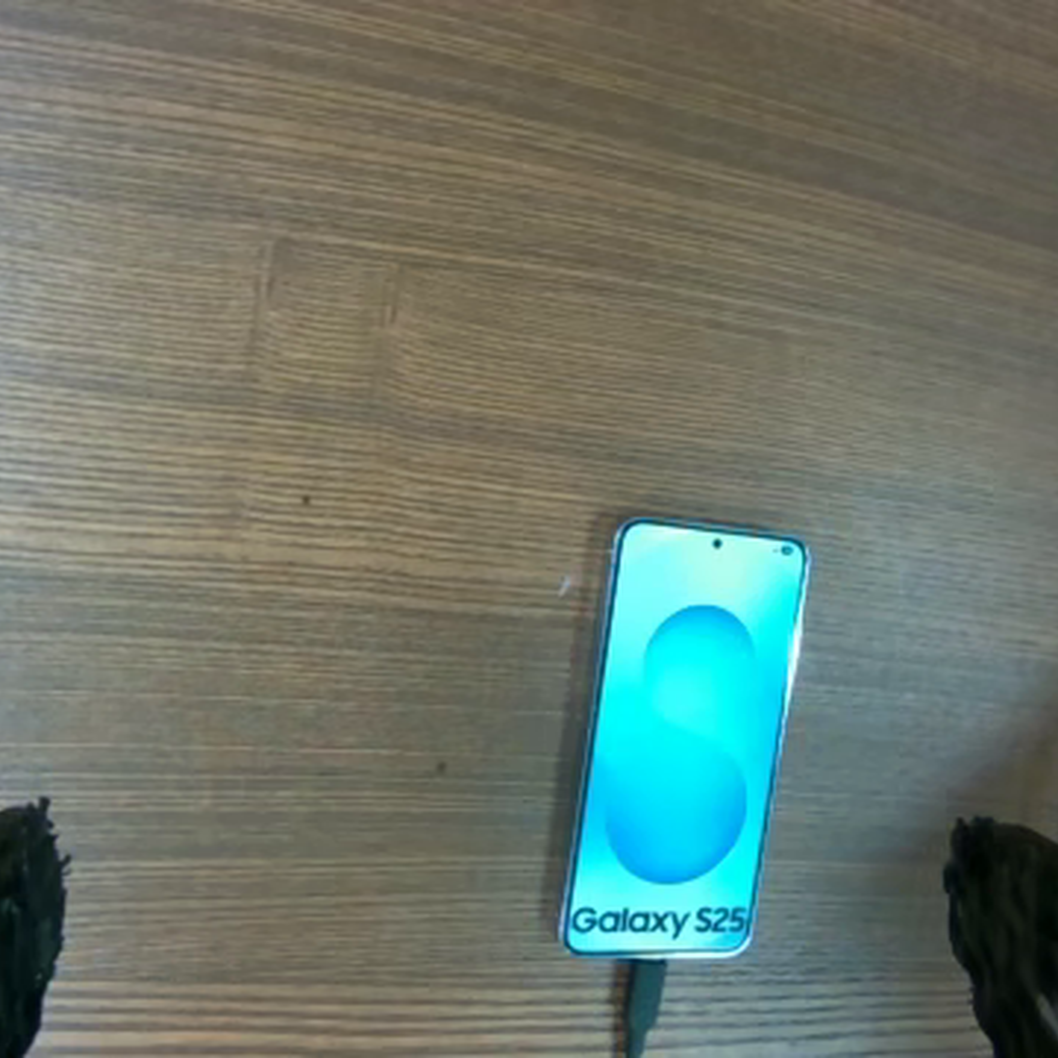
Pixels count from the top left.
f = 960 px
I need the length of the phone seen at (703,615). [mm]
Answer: 145
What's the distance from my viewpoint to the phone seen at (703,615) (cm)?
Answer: 31.3
